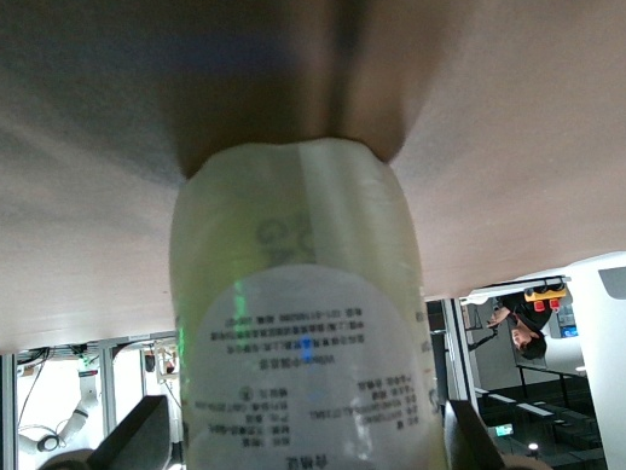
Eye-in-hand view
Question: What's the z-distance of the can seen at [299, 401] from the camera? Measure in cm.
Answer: ~9.9 centimeters.

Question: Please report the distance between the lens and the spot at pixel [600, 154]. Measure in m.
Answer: ~0.156 meters.

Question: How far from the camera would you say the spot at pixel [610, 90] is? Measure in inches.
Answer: ~4.2 inches.

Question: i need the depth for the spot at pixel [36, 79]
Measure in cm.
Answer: ~7.9 centimeters.

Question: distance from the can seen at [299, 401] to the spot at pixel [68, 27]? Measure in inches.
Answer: ~3.1 inches.

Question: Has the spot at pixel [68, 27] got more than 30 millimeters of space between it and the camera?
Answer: Yes.

